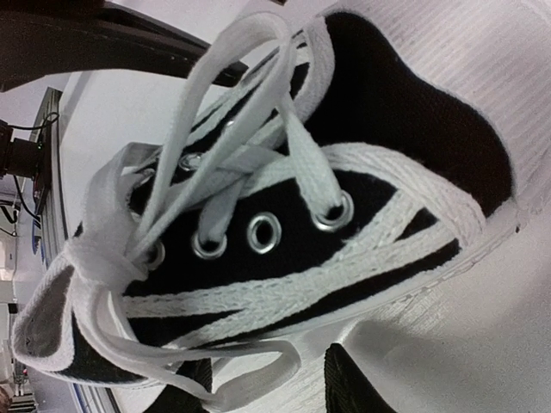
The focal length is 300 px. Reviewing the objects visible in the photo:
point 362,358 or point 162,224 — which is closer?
point 162,224

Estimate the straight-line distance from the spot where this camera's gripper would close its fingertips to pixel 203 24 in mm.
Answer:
214

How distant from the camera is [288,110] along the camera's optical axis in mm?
67

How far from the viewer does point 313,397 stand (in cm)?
10.2

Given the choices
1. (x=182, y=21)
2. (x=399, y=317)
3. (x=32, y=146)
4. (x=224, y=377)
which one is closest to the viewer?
(x=399, y=317)

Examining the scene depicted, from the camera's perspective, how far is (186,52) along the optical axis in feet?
0.247

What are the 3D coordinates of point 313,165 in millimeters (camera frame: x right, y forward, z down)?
(9, 58, -8)

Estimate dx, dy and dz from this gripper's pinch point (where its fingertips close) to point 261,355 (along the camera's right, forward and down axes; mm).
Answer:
(-6, 25, 14)

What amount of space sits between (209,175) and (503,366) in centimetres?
10.6

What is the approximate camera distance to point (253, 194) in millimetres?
66

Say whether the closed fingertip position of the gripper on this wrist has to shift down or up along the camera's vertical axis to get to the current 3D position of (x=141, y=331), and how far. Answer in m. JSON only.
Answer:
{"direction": "up", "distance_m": 0.019}

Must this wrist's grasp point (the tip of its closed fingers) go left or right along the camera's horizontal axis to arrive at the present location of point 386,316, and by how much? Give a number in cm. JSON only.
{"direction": "right", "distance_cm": 3.8}

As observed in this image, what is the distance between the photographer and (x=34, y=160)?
1.246 feet

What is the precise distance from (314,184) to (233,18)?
0.542 feet

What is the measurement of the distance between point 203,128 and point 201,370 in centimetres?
7.2

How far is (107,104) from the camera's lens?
28.0 cm

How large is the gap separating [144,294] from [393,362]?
8.3cm

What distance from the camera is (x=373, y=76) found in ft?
0.207

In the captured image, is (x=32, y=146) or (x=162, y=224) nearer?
(x=162, y=224)

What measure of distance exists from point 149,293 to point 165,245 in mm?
13

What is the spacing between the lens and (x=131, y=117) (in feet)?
0.753

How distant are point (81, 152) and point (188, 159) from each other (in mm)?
317

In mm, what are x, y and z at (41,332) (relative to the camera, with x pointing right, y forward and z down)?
(-104, 100, 58)

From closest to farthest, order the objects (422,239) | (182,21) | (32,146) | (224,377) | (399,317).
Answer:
(422,239), (399,317), (224,377), (182,21), (32,146)

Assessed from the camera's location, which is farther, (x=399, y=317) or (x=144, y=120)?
(x=144, y=120)

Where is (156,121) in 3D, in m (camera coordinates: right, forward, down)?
(-0.082, 0.200, -0.062)

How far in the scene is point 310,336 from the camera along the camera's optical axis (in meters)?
0.107
